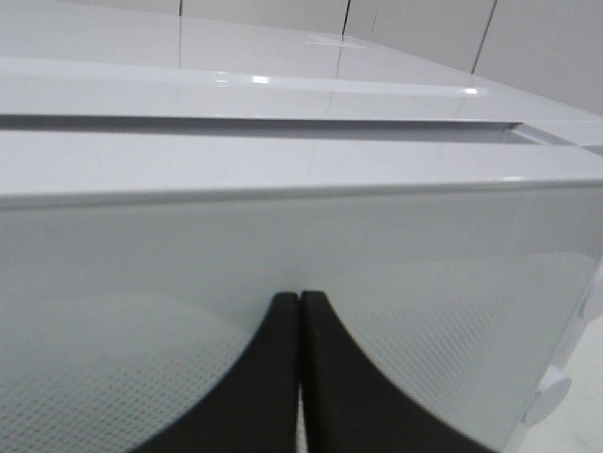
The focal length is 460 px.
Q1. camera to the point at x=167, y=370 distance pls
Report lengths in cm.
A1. The camera is 11.5 cm from the point at x=167, y=370.

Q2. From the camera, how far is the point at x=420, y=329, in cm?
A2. The camera is 14.7 cm from the point at x=420, y=329.

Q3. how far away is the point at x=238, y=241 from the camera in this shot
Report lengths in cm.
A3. 10.8 cm.

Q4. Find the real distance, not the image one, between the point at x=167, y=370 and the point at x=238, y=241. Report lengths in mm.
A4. Somewhere around 38 mm.

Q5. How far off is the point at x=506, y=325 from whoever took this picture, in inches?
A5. Approximately 6.5 in.

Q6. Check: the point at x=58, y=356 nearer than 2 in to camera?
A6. No

